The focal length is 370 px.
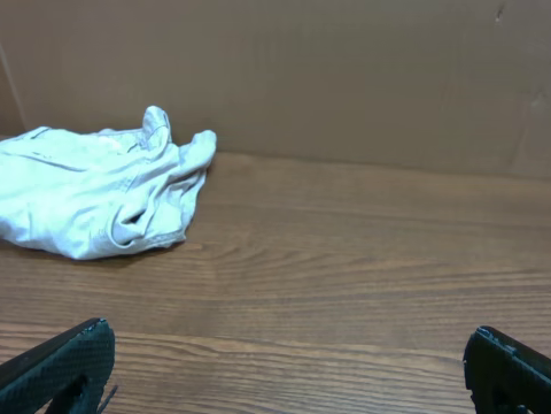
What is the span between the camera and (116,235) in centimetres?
35.1

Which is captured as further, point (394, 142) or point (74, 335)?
point (394, 142)

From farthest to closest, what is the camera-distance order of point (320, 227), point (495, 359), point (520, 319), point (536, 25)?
point (536, 25) → point (320, 227) → point (520, 319) → point (495, 359)

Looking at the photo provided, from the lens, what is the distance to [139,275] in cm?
35.7

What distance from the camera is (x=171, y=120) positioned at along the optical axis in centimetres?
60.4

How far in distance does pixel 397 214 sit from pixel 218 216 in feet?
0.758

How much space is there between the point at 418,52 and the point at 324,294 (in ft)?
1.259

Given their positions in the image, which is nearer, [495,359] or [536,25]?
[495,359]

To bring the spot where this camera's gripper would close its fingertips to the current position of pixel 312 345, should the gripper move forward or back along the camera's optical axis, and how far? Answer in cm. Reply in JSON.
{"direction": "forward", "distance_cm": 20.1}

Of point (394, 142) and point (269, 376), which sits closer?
point (269, 376)

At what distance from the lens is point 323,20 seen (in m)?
0.510

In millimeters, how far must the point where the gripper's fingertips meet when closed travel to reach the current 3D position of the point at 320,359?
211

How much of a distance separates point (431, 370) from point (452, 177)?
1.310 feet

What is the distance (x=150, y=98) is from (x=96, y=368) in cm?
56.1

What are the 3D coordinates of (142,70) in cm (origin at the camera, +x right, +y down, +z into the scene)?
(-19.8, -20.4, 56.8)

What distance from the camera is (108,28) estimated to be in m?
0.539

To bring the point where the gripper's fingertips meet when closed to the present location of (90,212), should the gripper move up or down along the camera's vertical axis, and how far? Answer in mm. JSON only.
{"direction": "up", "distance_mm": 29}

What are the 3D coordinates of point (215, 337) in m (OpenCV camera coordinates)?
(-0.048, 0.104, 0.299)

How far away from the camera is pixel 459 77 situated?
21.09 inches

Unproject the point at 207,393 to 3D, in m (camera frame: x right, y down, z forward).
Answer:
(-0.047, 0.129, 0.258)

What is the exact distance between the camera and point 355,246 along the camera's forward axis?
0.417 m

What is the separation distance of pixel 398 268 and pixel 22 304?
1.144 ft

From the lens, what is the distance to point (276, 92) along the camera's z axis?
1.864 ft

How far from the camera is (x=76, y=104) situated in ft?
1.984

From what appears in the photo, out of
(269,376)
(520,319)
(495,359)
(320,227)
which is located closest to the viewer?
(495,359)

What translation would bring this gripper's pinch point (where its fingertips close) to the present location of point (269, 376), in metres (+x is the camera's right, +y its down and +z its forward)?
(-0.008, 0.090, 0.176)

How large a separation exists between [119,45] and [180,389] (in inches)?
19.29
